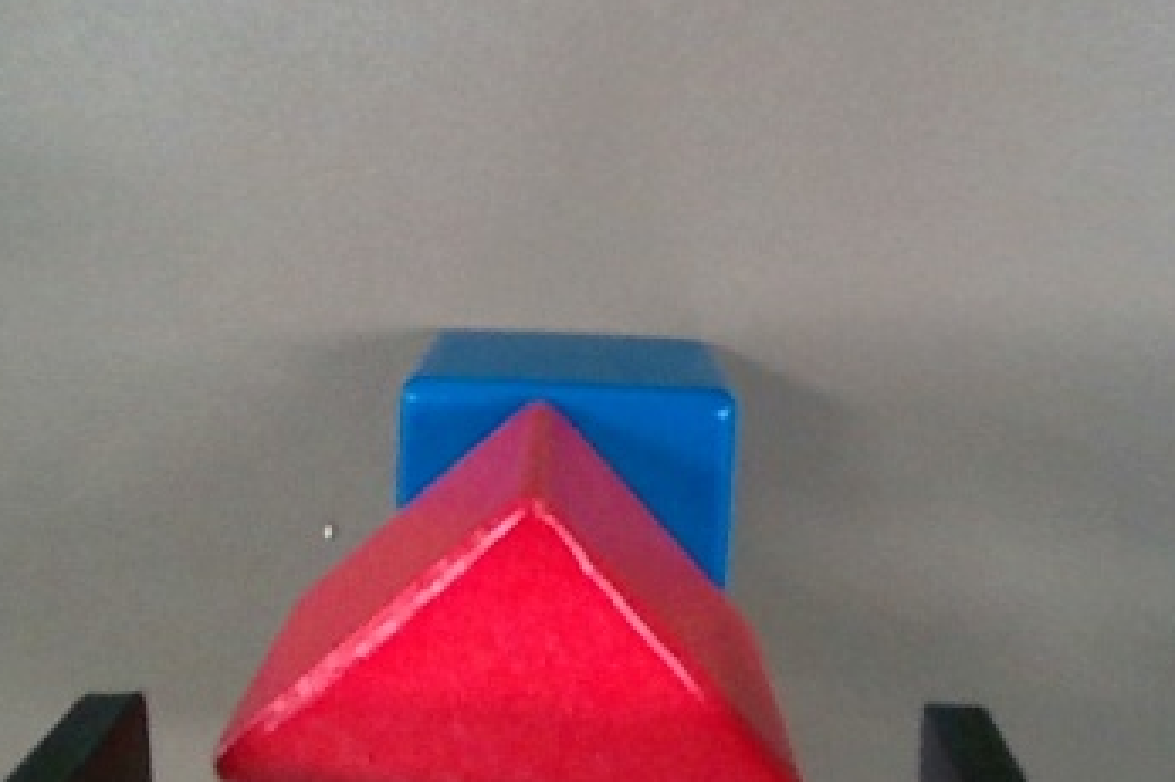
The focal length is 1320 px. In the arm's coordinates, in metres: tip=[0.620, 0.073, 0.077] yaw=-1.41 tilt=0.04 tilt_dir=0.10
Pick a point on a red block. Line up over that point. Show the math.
Red block: at (516, 756)
Going straight down, the gripper lands at: (548, 736)
Error right in the image ≈ -0.003 m
Error up in the image ≈ 0.002 m
Image right, in the arm's axes = (cos(yaw), sin(yaw)) = (cos(-1.41), sin(-1.41)) = (0.160, -0.987)
Image up, in the arm's axes = (-sin(yaw), cos(yaw)) = (0.987, 0.160)
Move = error right × image right + error up × image up = -0.003 × (0.160, -0.987) + 0.002 × (0.987, 0.160) = (0.001, 0.003) m
New position = tip + move = (0.620, 0.073) + (0.001, 0.003) = (0.621, 0.076) m
Distance to move = √(0.001² + 0.003²) = 0.003 m
Lined up before moving (within 0.02 m)? 0.003 < 0.02, so yes
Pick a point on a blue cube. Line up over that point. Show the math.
Blue cube: at (567, 418)
Going straight down, the gripper lands at: (548, 736)
Error right in the image ≈ 0.001 m
Error up in the image ≈ 0.033 m
Image right, in the arm's axes = (cos(yaw), sin(yaw)) = (cos(-1.41), sin(-1.41)) = (0.160, -0.987)
Image up, in the arm's axes = (-sin(yaw), cos(yaw)) = (0.987, 0.160)
Move = error right × image right + error up × image up = 0.001 × (0.160, -0.987) + 0.033 × (0.987, 0.160) = (0.033, 0.004) m
New position = tip + move = (0.620, 0.073) + (0.033, 0.004) = (0.653, 0.077) m
Distance to move = √(0.033² + 0.004²) = 0.033 m
Lined up before moving (within 0.02 m)? 0.033 ≥ 0.02, so no
